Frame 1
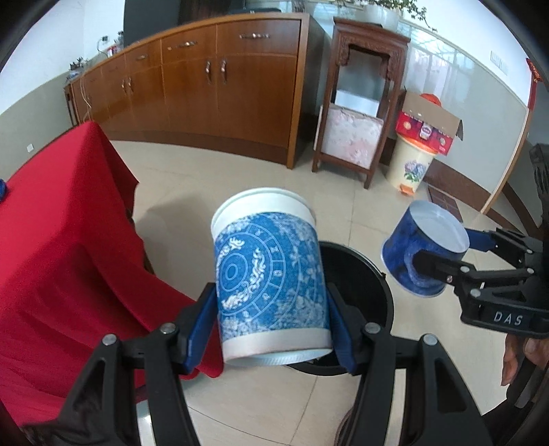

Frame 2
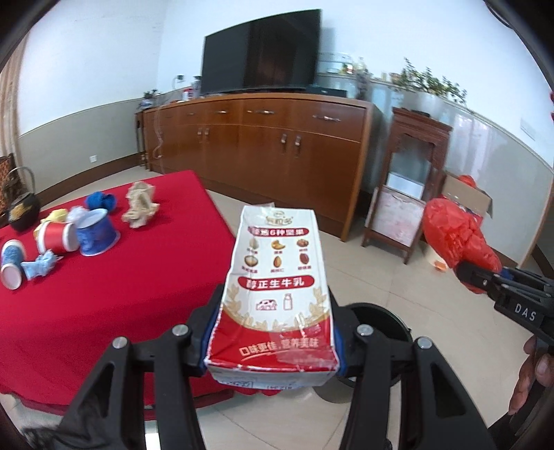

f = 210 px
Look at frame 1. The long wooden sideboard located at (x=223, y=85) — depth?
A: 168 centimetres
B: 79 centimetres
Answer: B
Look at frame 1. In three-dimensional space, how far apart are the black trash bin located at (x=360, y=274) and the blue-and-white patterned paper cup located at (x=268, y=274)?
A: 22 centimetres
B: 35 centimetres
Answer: B
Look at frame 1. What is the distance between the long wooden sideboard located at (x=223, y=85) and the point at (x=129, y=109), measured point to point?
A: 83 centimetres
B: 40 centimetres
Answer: A
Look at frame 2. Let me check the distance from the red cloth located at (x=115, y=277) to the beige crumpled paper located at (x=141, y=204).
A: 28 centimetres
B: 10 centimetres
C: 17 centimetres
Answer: C
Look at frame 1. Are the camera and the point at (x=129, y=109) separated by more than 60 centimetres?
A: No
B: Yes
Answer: B
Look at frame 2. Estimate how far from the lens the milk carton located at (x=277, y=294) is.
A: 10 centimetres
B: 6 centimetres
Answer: A
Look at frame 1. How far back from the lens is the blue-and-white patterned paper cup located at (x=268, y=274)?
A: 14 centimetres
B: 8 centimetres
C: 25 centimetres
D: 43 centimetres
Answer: B
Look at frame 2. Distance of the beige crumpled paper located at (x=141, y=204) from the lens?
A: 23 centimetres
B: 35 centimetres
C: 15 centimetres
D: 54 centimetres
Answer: B
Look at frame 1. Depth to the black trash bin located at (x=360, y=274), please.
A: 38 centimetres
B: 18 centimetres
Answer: A
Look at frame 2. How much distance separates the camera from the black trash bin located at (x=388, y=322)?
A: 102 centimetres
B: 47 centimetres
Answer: B
